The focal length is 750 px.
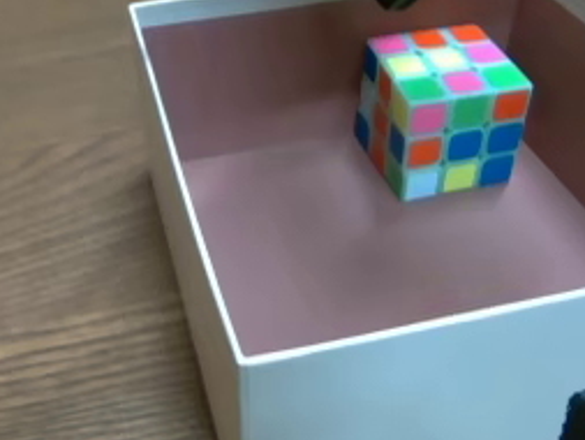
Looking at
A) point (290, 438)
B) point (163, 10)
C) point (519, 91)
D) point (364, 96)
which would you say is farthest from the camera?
point (364, 96)

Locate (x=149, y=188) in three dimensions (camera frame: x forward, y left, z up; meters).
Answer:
(0.360, 0.070, 0.015)

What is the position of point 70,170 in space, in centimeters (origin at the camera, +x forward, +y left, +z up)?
(36.8, 11.2, 2.5)

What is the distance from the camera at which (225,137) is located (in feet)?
1.20

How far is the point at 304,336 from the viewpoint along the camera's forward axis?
29.8 cm

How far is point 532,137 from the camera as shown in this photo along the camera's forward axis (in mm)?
382

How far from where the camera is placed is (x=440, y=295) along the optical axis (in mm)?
317

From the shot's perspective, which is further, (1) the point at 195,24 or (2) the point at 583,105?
(2) the point at 583,105

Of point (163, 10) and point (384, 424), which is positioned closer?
point (384, 424)

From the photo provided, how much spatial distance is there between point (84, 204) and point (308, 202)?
0.11 metres

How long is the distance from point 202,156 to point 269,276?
8.2 cm

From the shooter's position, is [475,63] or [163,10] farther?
[475,63]

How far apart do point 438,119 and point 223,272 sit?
11.2 centimetres

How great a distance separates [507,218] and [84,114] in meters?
0.22

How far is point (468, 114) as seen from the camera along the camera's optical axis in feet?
1.08

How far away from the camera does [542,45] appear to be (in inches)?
14.10

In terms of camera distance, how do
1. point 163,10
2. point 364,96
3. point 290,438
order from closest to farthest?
point 290,438 → point 163,10 → point 364,96

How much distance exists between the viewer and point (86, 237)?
1.096ft

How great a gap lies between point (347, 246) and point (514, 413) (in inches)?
4.65

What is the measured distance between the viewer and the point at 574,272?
1.084ft

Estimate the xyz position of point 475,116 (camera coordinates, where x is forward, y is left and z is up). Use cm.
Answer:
(33.2, -7.7, 4.5)

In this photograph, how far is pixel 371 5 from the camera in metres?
0.34

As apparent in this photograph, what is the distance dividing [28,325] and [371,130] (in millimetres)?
181
